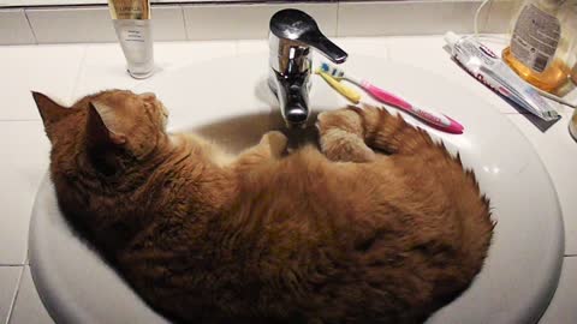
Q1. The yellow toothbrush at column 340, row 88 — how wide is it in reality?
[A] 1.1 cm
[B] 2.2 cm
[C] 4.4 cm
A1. [A]

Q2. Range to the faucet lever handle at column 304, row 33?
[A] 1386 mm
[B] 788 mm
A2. [B]

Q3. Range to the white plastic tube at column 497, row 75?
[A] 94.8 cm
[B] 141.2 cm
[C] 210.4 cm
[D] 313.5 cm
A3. [A]

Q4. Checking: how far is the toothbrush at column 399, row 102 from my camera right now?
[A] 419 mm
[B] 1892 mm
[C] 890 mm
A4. [C]

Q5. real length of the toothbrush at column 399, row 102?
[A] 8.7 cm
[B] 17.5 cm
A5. [B]

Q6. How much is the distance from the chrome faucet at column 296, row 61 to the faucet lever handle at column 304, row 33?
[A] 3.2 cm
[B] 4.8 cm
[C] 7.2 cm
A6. [B]

